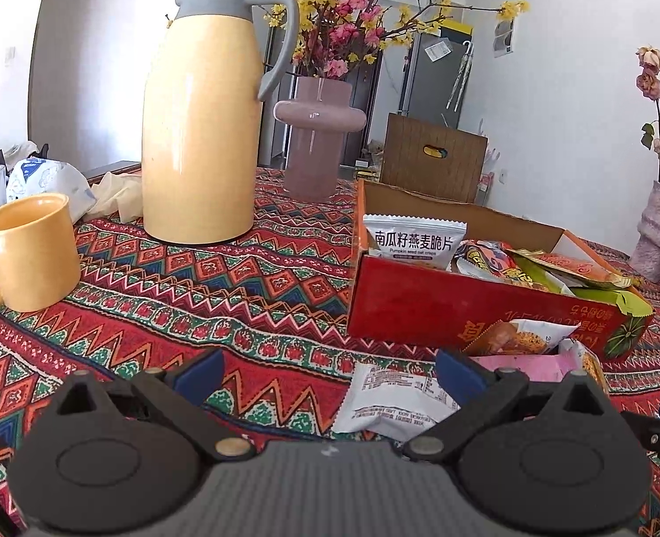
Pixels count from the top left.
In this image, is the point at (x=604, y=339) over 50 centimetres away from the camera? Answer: Nope.
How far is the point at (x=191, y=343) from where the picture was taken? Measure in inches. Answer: 8.3 inches.
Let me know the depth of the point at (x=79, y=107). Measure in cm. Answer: 236.9 centimetres.
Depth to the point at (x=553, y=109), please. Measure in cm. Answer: 121.8 centimetres.
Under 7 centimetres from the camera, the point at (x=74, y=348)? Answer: Nope.
